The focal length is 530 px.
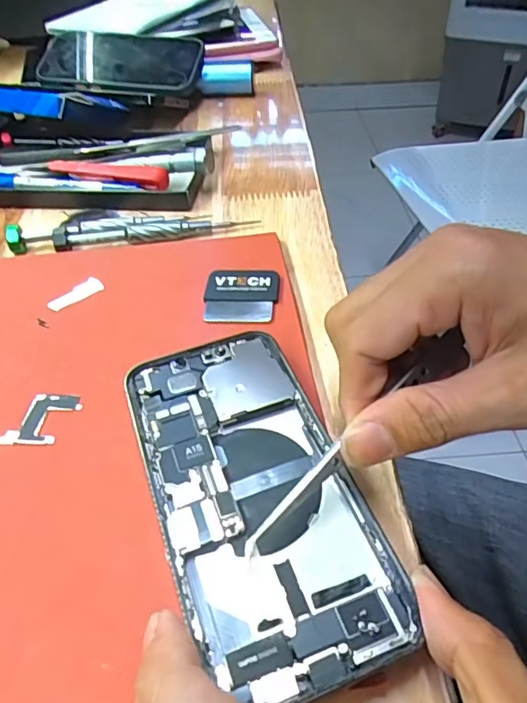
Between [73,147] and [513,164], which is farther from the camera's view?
[513,164]

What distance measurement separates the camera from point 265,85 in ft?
1.719

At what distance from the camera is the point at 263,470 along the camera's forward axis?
0.209 metres

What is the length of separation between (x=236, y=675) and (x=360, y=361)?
10.7cm

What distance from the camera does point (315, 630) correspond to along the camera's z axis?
0.542 feet

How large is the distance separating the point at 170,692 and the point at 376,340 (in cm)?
12.0

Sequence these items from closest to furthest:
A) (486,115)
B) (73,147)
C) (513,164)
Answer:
(73,147) → (513,164) → (486,115)

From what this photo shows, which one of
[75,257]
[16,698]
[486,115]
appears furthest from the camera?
[486,115]

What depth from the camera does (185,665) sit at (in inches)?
4.45

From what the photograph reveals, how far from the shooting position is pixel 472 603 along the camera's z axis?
1.154 ft

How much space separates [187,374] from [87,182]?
0.674 ft

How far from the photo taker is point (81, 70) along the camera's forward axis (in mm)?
460

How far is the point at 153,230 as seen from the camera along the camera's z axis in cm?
33.0

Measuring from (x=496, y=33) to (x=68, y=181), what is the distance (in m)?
1.591

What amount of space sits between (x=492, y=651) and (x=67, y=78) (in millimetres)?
504

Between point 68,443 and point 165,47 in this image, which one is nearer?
point 68,443

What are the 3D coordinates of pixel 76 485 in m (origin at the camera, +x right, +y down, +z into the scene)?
(-0.074, 0.053, 0.210)

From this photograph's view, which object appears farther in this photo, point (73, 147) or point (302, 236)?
point (73, 147)

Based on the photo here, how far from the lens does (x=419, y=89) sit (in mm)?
1900

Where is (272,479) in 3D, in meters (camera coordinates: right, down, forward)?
(0.004, 0.050, 0.205)

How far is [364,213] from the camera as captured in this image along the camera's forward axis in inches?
70.02

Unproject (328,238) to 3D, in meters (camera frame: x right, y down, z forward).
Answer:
(0.041, -0.072, 0.336)

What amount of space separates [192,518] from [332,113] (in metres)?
1.968
